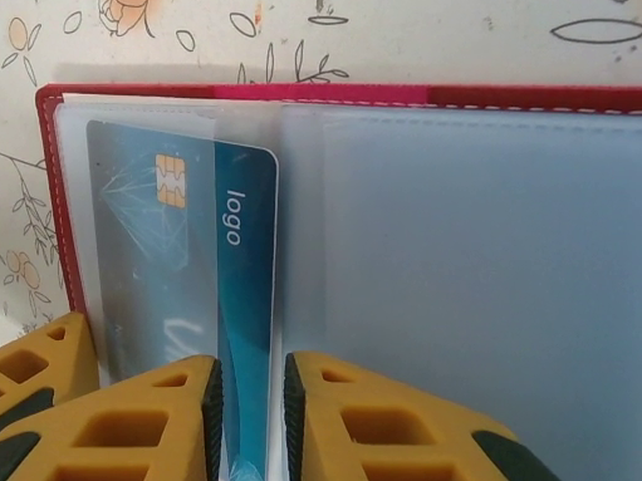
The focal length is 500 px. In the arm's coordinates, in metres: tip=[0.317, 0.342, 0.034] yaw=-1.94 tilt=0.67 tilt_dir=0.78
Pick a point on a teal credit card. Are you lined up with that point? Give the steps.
Teal credit card: pixel (244, 263)
Where the gripper would land, going straight down: (295, 347)
Error right in the picture ≈ -0.009 m
Error up in the picture ≈ 0.019 m
Picture right, in the arm's axes = (cos(yaw), sin(yaw)) = (cos(-1.94), sin(-1.94)) = (-0.361, -0.933)
Picture up, in the arm's axes = (-sin(yaw), cos(yaw)) = (0.933, -0.361)
Move = error right × picture right + error up × picture up = -0.009 × (-0.361, -0.933) + 0.019 × (0.933, -0.361) = (0.021, 0.002) m
New position = tip + move = (0.317, 0.342) + (0.021, 0.002) = (0.338, 0.344) m
Distance to move = √(0.021² + 0.002²) = 0.021 m
Lined up (within 0.02 m)? 0.021 ≥ 0.02, so no
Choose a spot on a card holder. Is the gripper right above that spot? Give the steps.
Card holder: pixel (351, 94)
Where the gripper would land, going straight down: (295, 347)
Error right in the picture ≈ 0.010 m
Error up in the picture ≈ 0.053 m
Picture right, in the arm's axes = (cos(yaw), sin(yaw)) = (cos(-1.94), sin(-1.94)) = (-0.361, -0.933)
Picture up, in the arm's axes = (-sin(yaw), cos(yaw)) = (0.933, -0.361)
Move = error right × picture right + error up × picture up = 0.010 × (-0.361, -0.933) + 0.053 × (0.933, -0.361) = (0.046, -0.028) m
New position = tip + move = (0.317, 0.342) + (0.046, -0.028) = (0.363, 0.314) m
Distance to move = √(0.046² + (-0.028)²) = 0.054 m
Lined up (within 0.02 m)? 0.054 ≥ 0.02, so no
